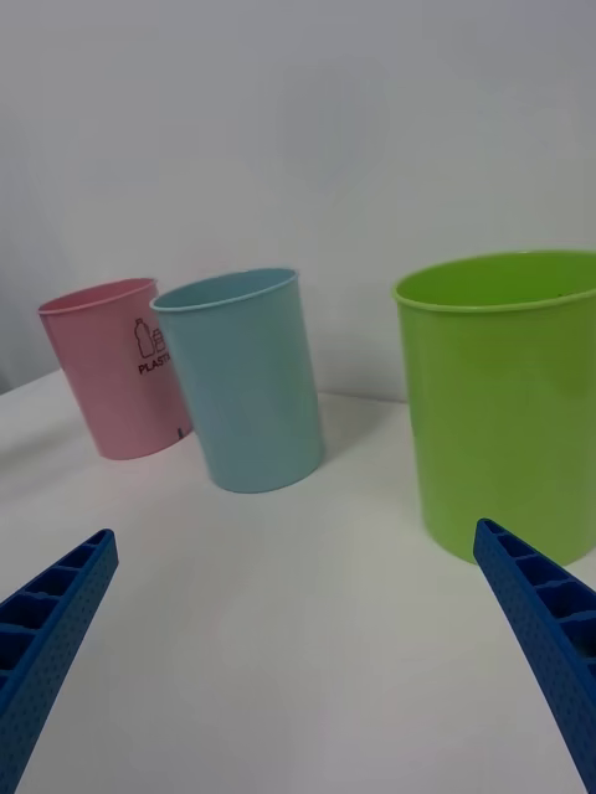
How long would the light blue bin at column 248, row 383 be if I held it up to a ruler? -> 257 millimeters
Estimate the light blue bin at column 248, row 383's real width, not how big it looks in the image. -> 140 millimeters
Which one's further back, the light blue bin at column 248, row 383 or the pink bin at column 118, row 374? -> the pink bin
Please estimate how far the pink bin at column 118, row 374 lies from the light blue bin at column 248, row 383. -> 227 millimeters
